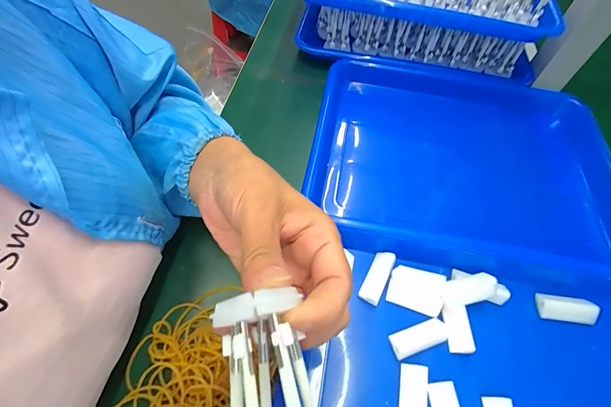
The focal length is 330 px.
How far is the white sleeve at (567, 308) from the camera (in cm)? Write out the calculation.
Edges: (535, 305), (600, 313)
Real span: about 5.7 cm
Apparent span = sqrt((600 - 535)^2 + (313 - 305)^2) = 65 px
Depth = focal length * real span / apparent span = 330 * 5.7 / 65 = 28.9 cm
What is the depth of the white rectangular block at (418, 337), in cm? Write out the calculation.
Edges: (392, 349), (446, 326)
Real span: about 4.8 cm
Apparent span = sqrt((446 - 392)^2 + (349 - 326)^2) = 59 px
Depth = focal length * real span / apparent span = 330 * 4.8 / 59 = 26.8 cm
